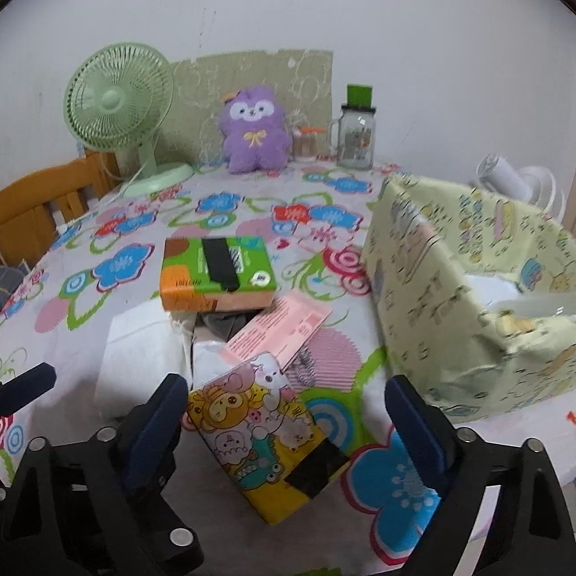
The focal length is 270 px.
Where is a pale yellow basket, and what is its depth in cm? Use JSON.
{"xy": [510, 319], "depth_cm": 7.0}
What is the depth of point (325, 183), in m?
0.439
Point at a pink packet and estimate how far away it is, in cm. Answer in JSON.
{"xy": [279, 330], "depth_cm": 18.5}
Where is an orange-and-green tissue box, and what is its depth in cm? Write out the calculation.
Pixel: (216, 272)
Endpoints: (160, 275), (273, 272)
Size in the image = √((273 - 160)² + (275 - 272)²) = 113 px
True size ≈ 7.0 cm
Distance from the camera = focal length · true size / size in the image = 270 · 7.0 / 113 = 16.7 cm
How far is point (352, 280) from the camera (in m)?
0.244
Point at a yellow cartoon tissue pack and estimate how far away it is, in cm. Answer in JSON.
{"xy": [270, 443], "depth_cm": 11.2}
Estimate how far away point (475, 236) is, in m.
0.197
